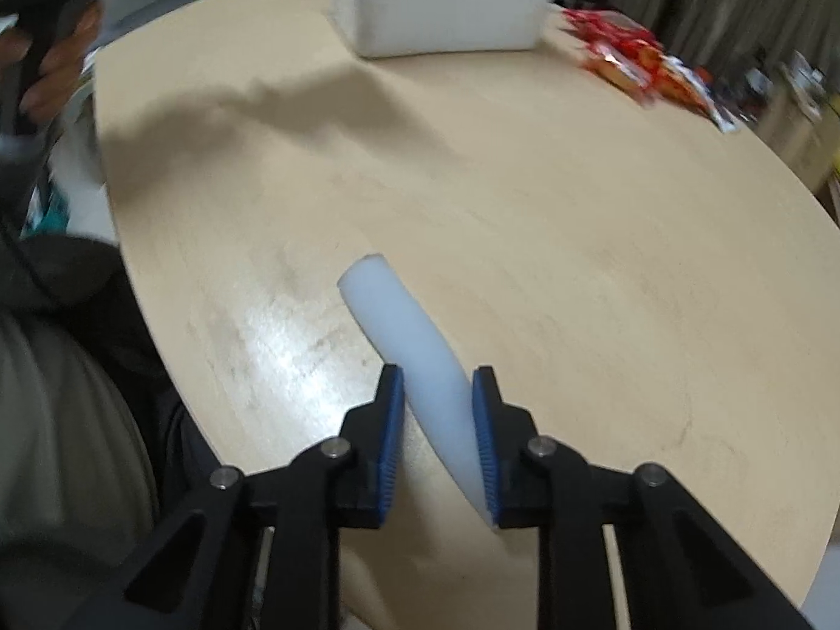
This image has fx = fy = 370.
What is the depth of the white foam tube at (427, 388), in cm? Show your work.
Physical span ≈ 2.1 cm
Opposite edges: (408, 400), (462, 368)
Apparent span = √((462 − 408)² + (400 − 368)²) = 63 px
Distance from the camera = focal length × physical span ÷ apparent span = 370 × 2.1 ÷ 63 = 12.3 cm
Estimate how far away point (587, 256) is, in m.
0.160
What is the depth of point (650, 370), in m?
0.134
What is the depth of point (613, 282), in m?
0.154
